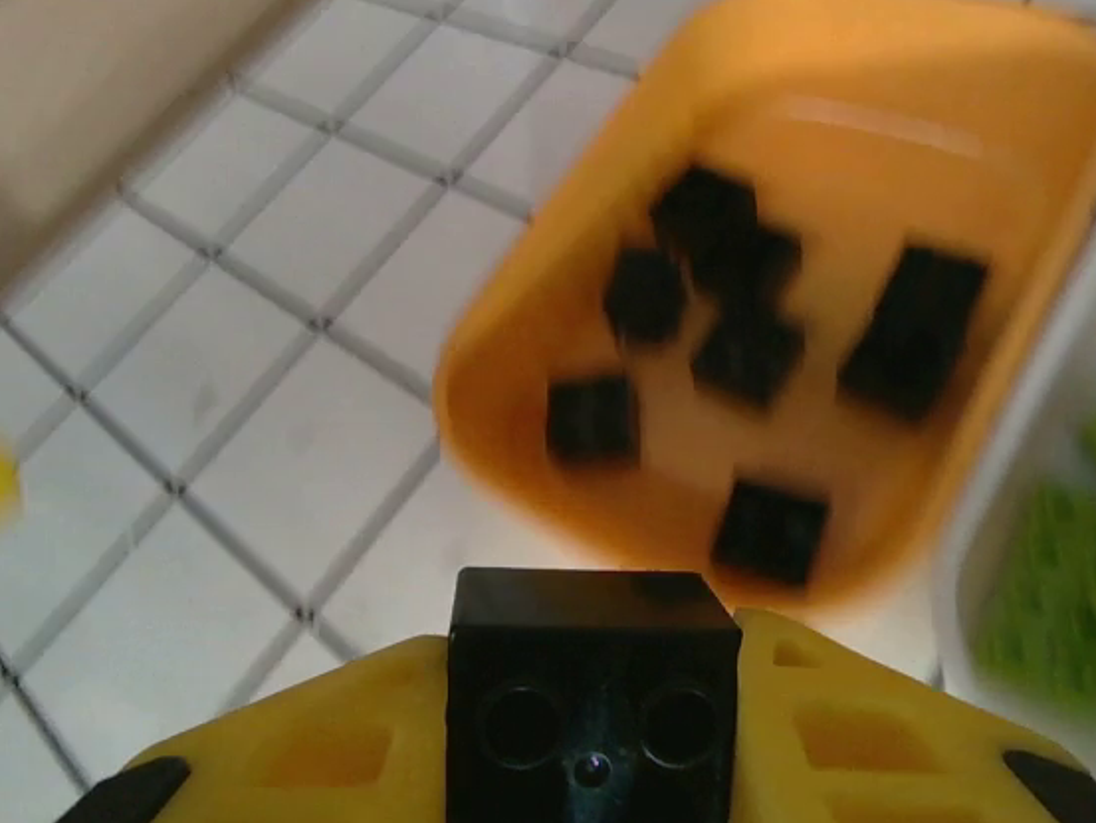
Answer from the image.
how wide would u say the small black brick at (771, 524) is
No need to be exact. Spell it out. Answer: Thirty-one millimetres
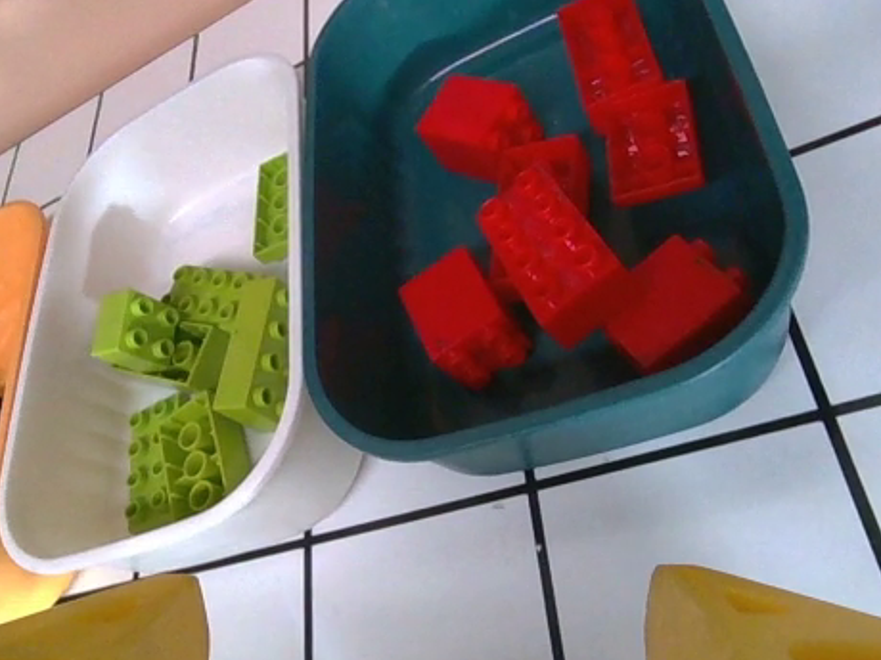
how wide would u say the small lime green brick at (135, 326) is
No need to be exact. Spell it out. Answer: Thirty-five millimetres
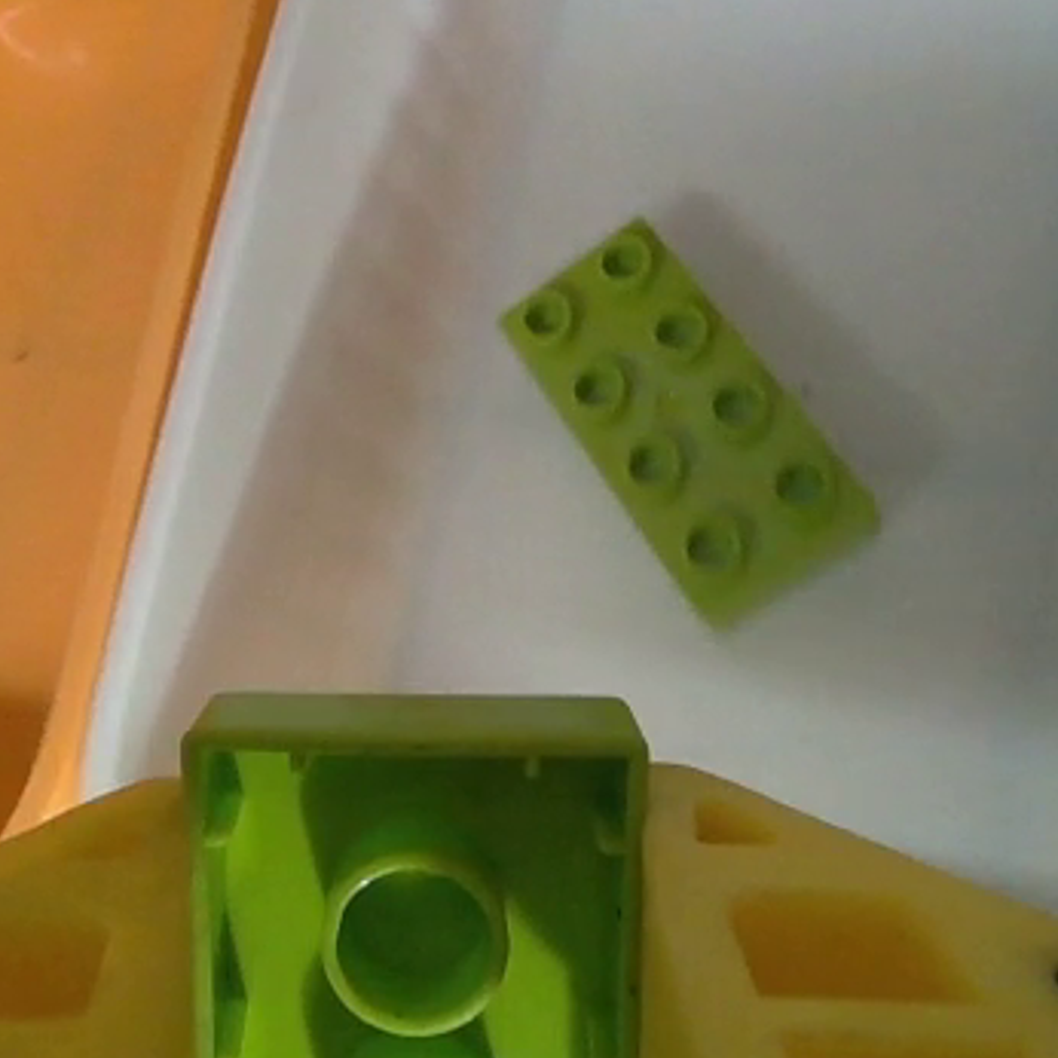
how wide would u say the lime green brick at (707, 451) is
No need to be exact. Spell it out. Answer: Thirty-one millimetres
